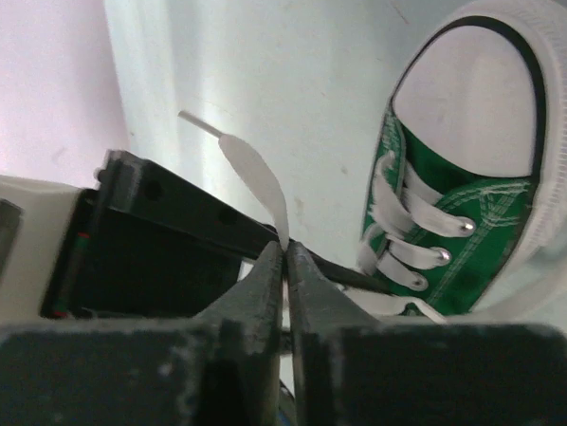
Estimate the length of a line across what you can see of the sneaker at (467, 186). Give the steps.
Physical span ≈ 12.6 cm
Opposite edges: (419, 298), (549, 0)
Span in pixels = sqrt((549 - 419)^2 + (298 - 0)^2) = 325 px
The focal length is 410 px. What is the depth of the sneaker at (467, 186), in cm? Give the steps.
Depth = focal length * physical span / span in pixels = 410 * 12.6 / 325 = 15.9 cm
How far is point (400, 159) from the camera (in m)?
0.183
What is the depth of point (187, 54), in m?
0.435
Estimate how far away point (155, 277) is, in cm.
15.9
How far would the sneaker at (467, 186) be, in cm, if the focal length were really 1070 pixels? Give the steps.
Depth = focal length * physical span / span in pixels = 1070 * 12.6 / 325 = 41.5 cm
